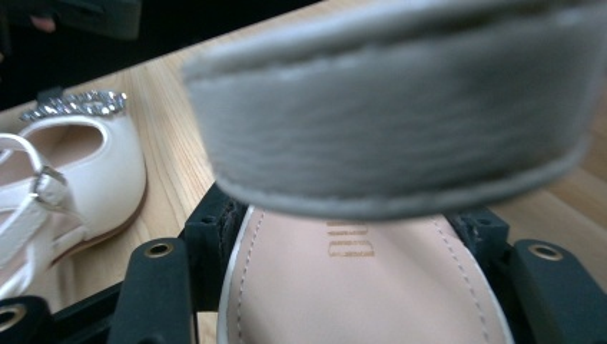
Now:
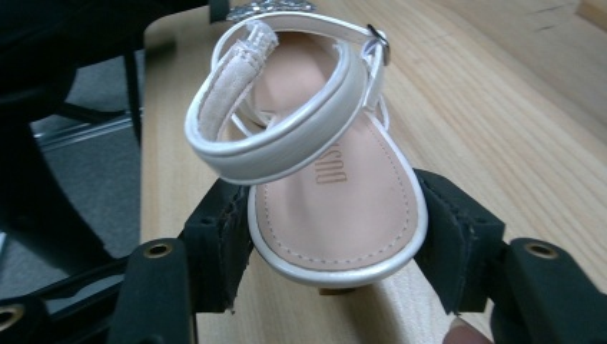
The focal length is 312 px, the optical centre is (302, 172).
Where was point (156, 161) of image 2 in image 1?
out of view
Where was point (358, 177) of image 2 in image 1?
hidden
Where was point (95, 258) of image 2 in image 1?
out of view
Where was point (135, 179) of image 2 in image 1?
hidden
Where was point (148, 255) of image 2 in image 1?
on the gripper
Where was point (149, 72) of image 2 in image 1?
out of view
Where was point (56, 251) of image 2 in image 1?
out of view
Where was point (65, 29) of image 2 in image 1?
out of view
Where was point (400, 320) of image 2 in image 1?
out of view
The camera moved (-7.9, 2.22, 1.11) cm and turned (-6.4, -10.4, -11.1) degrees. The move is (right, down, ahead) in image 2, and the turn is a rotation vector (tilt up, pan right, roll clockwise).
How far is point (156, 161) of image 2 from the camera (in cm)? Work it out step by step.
In image 1: out of view, so can't triangulate
Estimated depth ≈ 19.0 cm
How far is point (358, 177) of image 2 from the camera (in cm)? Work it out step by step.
In image 1: hidden, so can't triangulate
Estimated depth ≈ 9.2 cm
